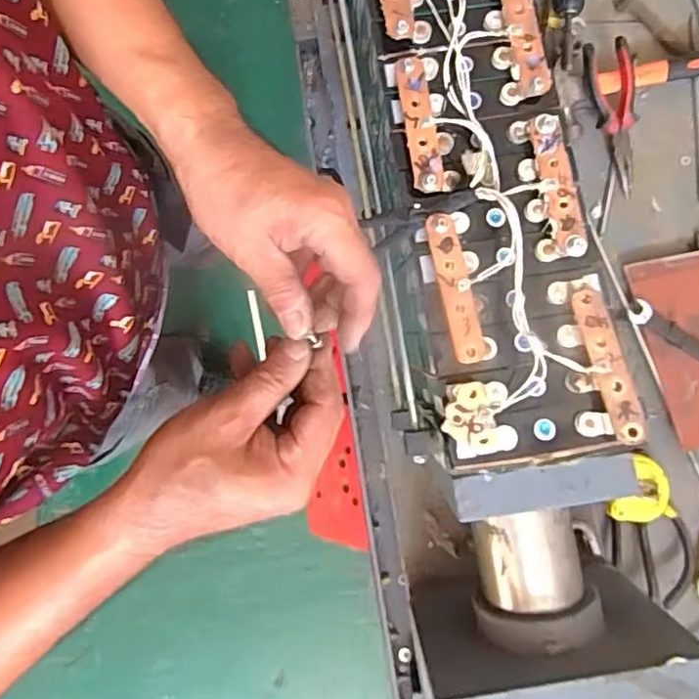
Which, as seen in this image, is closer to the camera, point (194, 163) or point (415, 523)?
point (194, 163)

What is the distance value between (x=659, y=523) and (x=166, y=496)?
625 millimetres

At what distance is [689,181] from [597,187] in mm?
122

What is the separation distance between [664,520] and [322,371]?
22.15 inches

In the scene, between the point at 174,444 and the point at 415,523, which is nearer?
the point at 174,444

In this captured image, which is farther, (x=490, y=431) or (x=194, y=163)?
(x=490, y=431)

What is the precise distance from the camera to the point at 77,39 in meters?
0.30

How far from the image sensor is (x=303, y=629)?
4.826 feet

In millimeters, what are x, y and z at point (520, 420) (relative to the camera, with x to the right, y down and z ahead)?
(120, 42, 455)

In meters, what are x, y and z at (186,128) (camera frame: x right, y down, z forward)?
(-0.090, -0.123, 0.314)

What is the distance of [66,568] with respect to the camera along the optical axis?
333 millimetres

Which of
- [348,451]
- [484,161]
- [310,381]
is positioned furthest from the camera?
[348,451]

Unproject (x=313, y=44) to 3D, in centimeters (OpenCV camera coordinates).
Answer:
(-4.5, -39.4, 71.0)

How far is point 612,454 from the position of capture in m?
0.46

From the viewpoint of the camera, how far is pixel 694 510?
2.462 ft

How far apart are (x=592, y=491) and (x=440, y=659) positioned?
17.8 cm

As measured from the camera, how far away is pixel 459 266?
440mm

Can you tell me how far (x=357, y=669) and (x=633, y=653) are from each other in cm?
109.6

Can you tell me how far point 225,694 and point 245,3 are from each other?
5.267 feet

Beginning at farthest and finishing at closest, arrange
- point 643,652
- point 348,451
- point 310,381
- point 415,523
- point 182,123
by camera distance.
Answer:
point 348,451 > point 415,523 > point 643,652 > point 310,381 > point 182,123

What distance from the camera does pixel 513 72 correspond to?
440mm

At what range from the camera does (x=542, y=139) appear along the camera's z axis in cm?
43.5

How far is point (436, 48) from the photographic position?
44.1 centimetres
